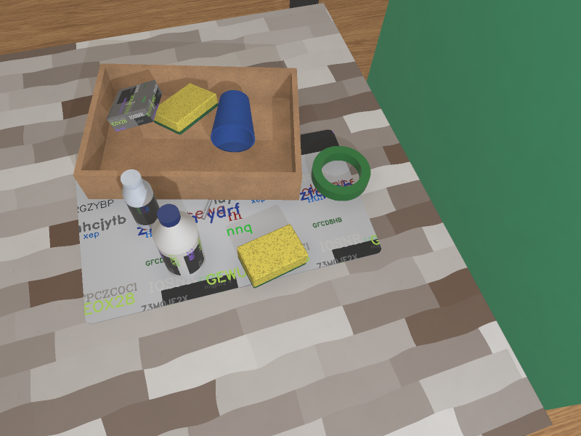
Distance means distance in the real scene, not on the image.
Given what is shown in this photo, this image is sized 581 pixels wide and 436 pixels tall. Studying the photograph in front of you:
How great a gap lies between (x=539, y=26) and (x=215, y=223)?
0.64 m

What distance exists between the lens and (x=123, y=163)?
0.84 meters

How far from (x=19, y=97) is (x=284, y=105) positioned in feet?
1.77

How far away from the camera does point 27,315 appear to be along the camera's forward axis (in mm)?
697

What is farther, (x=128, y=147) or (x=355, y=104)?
(x=355, y=104)

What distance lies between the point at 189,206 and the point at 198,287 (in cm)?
15.7

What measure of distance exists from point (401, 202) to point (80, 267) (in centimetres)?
57.8

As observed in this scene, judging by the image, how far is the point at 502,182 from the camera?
931 millimetres

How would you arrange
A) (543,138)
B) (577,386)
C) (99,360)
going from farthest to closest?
1. (577,386)
2. (543,138)
3. (99,360)

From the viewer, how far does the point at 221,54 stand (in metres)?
1.00

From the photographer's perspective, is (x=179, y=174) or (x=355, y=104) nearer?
(x=179, y=174)

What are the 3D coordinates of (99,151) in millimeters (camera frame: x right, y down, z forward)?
(-354, -123, 828)

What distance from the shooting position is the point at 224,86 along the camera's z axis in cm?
90.6

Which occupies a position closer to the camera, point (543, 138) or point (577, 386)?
point (543, 138)

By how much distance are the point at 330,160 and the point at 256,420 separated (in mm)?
480

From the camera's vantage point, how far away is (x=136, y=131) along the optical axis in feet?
2.87

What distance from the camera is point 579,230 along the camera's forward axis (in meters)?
0.77

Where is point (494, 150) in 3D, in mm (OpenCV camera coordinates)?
(426, -140, 928)

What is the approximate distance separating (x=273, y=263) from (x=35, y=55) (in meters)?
0.72

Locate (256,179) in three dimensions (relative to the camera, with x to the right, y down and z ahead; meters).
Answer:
(-0.059, -0.066, 0.760)

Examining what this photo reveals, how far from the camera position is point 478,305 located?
74.9 centimetres

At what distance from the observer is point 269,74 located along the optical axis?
0.88m

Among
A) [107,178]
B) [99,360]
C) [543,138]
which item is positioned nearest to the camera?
[99,360]
